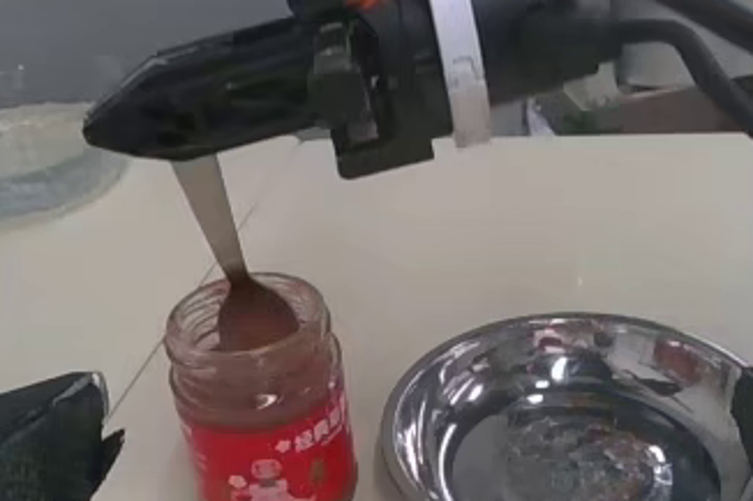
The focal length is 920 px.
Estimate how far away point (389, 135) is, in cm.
24.7
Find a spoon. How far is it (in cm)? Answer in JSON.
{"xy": [257, 319], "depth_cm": 29.5}
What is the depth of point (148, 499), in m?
0.342
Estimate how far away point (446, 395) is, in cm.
35.3
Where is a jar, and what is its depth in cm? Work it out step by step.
Position in the image: (262, 412)
Edges: (182, 421), (343, 394)
Apparent span = √((343 − 182)² + (421 − 394)²) = 163 px
True span ≈ 5.4 cm
Distance from the camera = focal length × true span ÷ apparent span = 920 × 5.4 ÷ 163 = 30.5 cm
